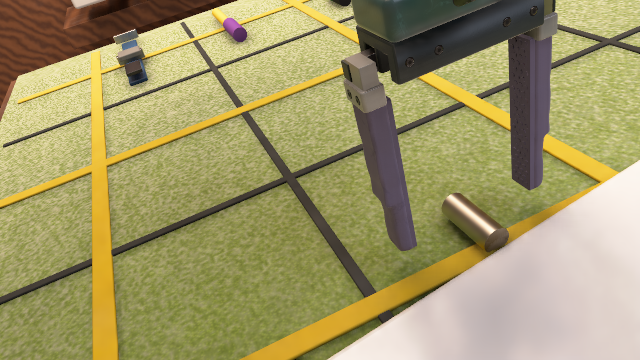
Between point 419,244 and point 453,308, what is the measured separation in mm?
64

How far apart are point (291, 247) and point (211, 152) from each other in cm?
18.0

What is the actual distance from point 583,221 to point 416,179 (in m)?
0.121

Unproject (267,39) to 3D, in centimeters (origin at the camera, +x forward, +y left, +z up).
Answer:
(72.7, 7.7, 20.5)

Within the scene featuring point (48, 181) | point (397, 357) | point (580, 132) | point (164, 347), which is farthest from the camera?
point (48, 181)

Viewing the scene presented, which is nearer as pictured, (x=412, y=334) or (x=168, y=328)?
(x=412, y=334)

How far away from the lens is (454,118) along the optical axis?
438mm

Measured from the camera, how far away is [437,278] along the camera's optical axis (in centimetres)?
29.4

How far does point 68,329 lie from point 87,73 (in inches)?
22.45

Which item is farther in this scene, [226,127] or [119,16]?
[119,16]

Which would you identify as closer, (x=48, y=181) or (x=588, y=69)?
(x=588, y=69)

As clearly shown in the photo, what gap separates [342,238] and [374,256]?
0.030m

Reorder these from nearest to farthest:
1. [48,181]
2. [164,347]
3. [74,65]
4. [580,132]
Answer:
[164,347], [580,132], [48,181], [74,65]

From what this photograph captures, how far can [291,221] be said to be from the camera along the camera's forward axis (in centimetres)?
37.4

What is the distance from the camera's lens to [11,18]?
1544mm

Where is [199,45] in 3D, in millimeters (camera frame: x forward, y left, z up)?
(771, 186, 208)

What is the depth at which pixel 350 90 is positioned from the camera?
24.3 cm

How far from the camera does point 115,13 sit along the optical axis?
1.375m

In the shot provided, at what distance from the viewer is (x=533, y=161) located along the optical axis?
0.300 meters

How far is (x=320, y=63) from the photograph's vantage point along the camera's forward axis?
60.8cm

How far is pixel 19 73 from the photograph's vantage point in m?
1.623

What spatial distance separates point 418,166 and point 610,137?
14.1 centimetres

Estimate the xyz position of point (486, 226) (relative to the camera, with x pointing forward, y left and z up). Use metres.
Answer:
(0.299, -0.100, -0.028)
